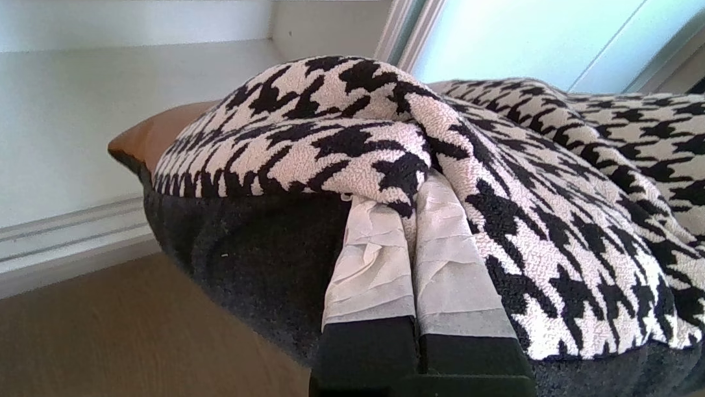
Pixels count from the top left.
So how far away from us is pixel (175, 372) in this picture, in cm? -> 79.7 centimetres.
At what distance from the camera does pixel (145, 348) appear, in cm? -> About 80.3 centimetres.
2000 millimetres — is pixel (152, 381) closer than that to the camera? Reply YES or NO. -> YES.
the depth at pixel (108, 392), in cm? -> Close to 74.7 centimetres.
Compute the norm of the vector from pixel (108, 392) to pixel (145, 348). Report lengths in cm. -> Best guess: 8.8 centimetres.
